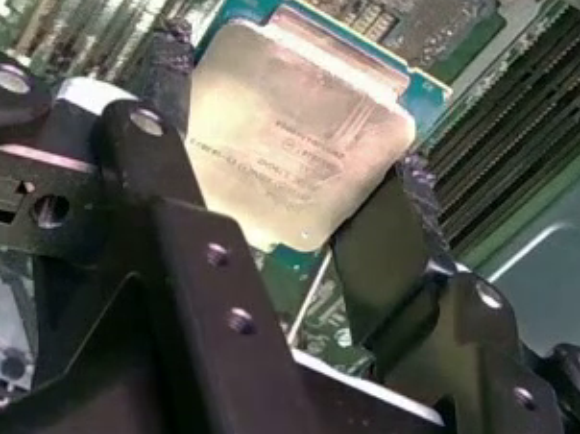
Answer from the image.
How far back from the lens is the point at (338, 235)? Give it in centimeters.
15.8 cm
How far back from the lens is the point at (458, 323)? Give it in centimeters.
11.5 cm
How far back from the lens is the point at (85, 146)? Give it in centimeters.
10.6 cm
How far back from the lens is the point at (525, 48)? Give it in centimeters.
22.5 cm
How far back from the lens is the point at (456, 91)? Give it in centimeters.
23.0 cm
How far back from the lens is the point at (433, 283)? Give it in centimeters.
13.0 cm
